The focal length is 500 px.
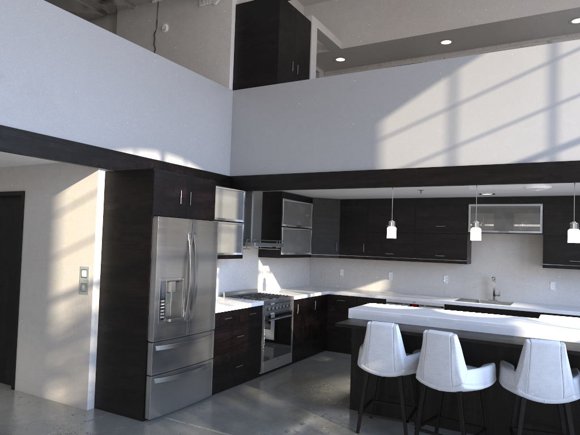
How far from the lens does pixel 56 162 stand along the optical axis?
4.92 metres

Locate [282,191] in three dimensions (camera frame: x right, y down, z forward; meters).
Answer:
(-0.10, -0.46, 6.85)

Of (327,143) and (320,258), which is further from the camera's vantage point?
(320,258)

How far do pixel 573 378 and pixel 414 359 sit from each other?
1155mm

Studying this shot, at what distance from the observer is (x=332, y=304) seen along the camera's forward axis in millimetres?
7395

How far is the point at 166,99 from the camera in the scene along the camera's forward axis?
5.37 metres

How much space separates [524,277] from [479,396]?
129 inches

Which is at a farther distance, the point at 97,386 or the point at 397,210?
the point at 397,210

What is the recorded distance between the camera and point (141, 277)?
173 inches

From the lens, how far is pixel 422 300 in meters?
6.75

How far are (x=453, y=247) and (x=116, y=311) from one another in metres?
4.52

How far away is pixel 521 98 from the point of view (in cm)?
474

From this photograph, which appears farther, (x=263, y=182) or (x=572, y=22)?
(x=572, y=22)

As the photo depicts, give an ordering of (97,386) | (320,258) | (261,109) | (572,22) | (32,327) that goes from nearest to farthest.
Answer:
(97,386) < (32,327) < (261,109) < (572,22) < (320,258)

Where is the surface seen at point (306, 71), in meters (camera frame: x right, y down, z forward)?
(0.22, -2.08, 6.80)

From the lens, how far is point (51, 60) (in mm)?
4184

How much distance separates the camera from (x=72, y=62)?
4.36 m

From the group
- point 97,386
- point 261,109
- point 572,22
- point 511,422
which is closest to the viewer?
point 511,422

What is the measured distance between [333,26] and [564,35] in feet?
10.8

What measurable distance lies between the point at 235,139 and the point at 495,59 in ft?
10.2

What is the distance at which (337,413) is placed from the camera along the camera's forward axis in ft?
15.4

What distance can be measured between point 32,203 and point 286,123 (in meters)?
2.89

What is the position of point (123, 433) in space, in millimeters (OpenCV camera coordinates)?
(-1344, 1674, 4048)
